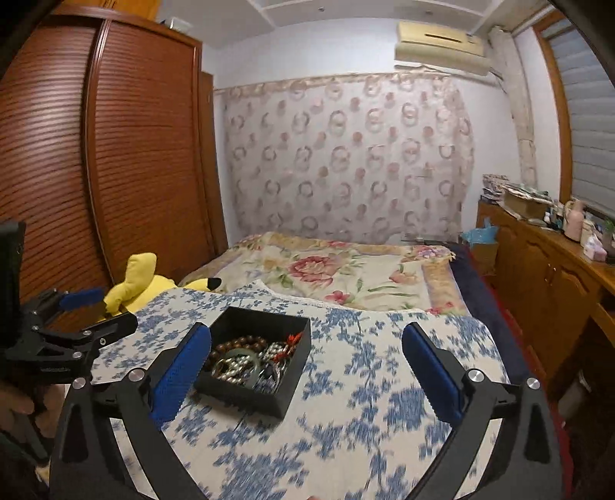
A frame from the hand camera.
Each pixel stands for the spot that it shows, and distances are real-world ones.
Euclidean point <298, 198>–point <393, 276>:
4ft
distance from camera to point <393, 276>:
4ft
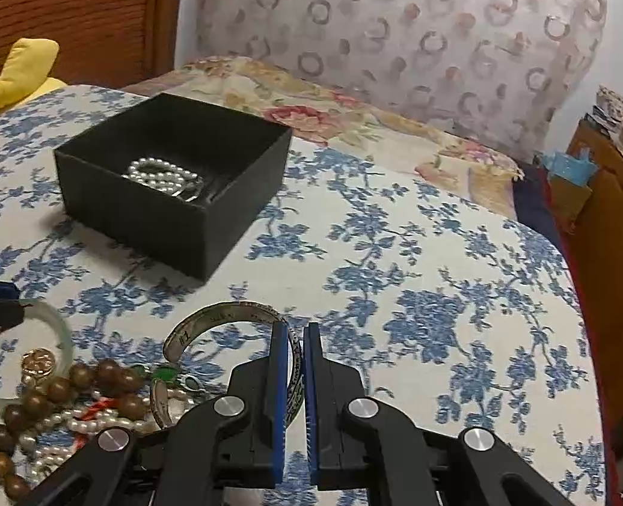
Euclidean point <422, 143>–point <82, 341>:
4ft
distance from camera to point <422, 143>:
4ft
